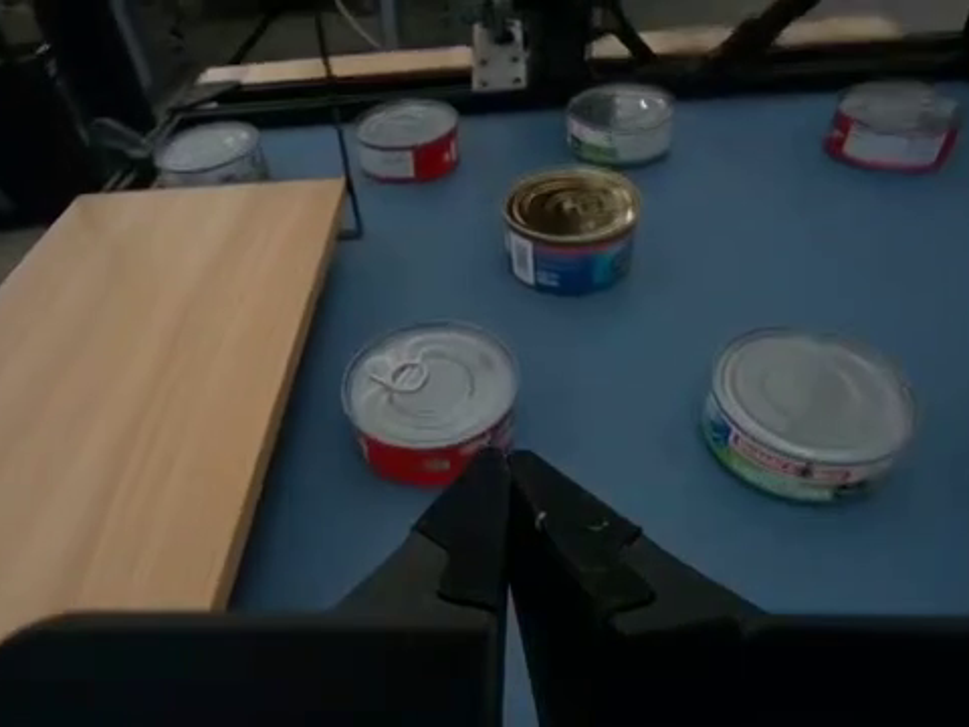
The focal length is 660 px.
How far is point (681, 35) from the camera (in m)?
0.676
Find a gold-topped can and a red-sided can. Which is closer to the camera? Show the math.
Gold-topped can: at (574, 204), depth ≈ 40.3 cm
Red-sided can: at (431, 382), depth ≈ 31.8 cm
Depths: 31.8 < 40.3
Closer: red-sided can
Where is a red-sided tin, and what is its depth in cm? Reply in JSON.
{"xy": [891, 134], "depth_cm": 45.4}
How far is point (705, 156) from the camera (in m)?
0.509
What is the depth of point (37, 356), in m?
0.336
